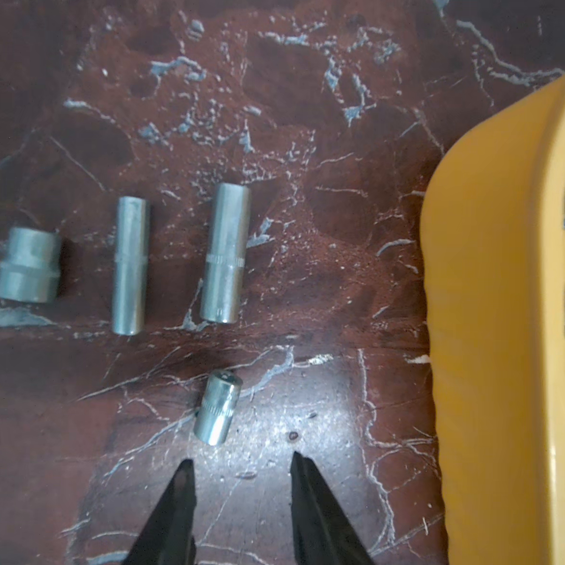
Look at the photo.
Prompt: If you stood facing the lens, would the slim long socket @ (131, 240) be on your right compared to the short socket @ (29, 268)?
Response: no

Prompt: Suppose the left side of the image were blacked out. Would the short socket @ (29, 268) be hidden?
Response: yes

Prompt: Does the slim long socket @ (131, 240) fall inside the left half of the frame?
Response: yes

